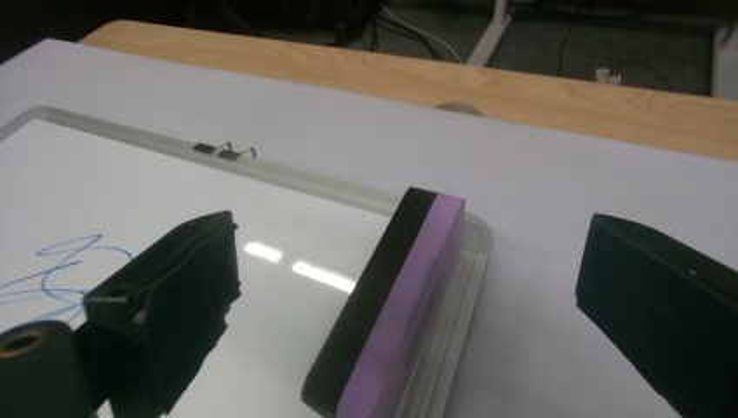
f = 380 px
The spot at pixel <181, 74> is how far from the eraser at <392, 305>, in centimetres? Spell it out.
thirty-seven centimetres
From the camera's point of view, is the spot at pixel <65, 270> or the eraser at <392, 305> farther away?
the spot at pixel <65, 270>
Tell me how far into the scene the spot at pixel <127, 51> sits, measured from the camera. (Unit: centimetres) Spell it out.
forty-eight centimetres
Does the camera see the spot at pixel <291, 178> at a greater distance than the spot at pixel <397, 328>? (Y/N)
Y
